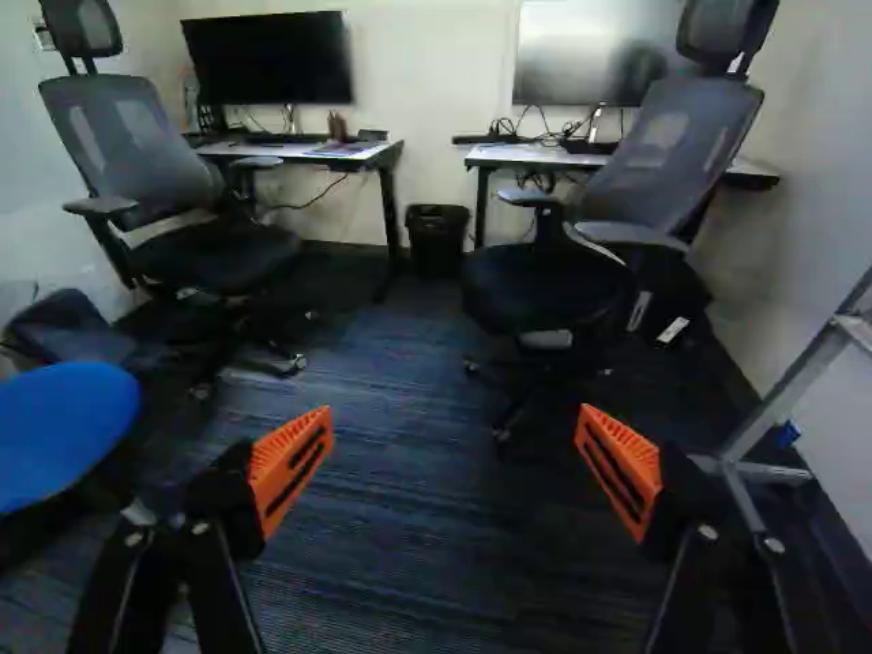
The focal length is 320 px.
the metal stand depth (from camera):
0.75 meters
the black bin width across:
0.31 meters
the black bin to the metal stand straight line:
1.64 meters
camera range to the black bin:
1.94 meters
